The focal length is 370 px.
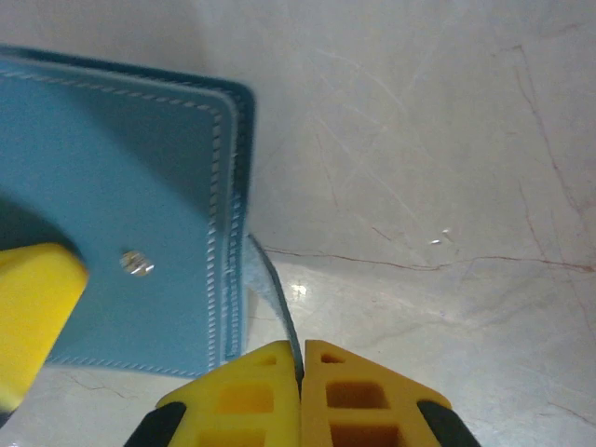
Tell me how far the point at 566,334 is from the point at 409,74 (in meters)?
0.083

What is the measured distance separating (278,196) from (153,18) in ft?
0.216

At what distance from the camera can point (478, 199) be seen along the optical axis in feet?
0.316

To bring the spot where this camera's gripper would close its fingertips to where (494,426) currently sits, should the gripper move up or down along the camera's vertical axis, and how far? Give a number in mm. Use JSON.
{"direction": "down", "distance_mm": 30}

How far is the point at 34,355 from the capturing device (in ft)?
0.308

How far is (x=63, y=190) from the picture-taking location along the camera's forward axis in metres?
0.090

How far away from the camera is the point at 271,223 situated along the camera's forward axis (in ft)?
0.390

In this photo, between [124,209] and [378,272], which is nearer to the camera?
[124,209]

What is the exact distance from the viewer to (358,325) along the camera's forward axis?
121 millimetres

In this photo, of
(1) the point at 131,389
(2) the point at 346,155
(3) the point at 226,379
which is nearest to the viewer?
(3) the point at 226,379

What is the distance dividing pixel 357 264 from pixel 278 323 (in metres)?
0.038

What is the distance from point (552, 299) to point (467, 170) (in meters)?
0.042

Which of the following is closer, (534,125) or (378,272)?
(534,125)

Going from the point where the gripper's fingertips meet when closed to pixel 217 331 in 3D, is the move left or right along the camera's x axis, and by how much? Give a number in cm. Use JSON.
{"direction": "left", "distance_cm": 2.4}

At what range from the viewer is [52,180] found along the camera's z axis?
0.293ft

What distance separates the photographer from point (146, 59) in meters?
0.114

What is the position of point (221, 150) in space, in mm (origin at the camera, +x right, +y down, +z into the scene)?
(-16, -16, 81)

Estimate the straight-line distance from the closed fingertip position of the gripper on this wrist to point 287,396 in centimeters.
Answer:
2.8

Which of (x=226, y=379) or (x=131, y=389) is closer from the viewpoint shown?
(x=226, y=379)

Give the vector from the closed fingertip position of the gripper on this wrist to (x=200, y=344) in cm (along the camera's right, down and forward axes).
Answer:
(-3.0, 0.2, 2.0)

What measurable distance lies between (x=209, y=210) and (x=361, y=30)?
0.060 meters

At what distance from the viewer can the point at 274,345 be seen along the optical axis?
0.283 ft

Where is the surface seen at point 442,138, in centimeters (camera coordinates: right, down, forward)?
(3.9, -2.2, 9.4)

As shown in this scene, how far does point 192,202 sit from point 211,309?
3.4 cm

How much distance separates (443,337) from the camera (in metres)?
0.112

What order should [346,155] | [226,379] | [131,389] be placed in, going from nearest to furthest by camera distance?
[226,379] < [346,155] < [131,389]

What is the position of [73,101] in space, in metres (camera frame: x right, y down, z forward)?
(-0.048, -0.027, 0.079)
